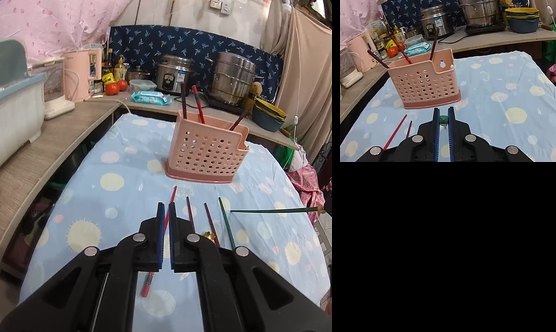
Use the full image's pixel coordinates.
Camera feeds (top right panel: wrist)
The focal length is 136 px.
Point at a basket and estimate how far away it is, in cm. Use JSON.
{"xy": [426, 84], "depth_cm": 37.2}
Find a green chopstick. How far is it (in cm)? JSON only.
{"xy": [443, 120], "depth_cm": 11.9}
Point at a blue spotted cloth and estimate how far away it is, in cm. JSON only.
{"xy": [520, 106], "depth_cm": 30.8}
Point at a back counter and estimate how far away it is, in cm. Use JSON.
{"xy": [498, 36], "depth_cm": 75.7}
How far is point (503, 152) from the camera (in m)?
0.07
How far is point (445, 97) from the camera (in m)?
0.40
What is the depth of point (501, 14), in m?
0.93
